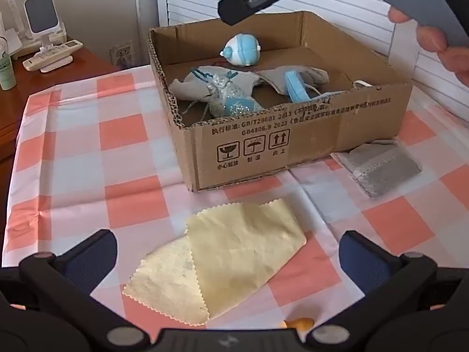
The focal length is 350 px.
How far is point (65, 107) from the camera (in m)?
0.426
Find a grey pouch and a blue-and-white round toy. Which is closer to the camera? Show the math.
Grey pouch: at (377, 166), depth: about 31.8 cm
Blue-and-white round toy: at (241, 52), depth: about 44.5 cm
Depths: 31.8 < 44.5
Closer: grey pouch
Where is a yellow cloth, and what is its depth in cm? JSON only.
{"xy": [232, 258], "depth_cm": 25.1}
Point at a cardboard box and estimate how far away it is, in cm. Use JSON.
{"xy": [292, 136], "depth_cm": 30.7}
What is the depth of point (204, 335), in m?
0.058
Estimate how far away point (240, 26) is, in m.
0.480
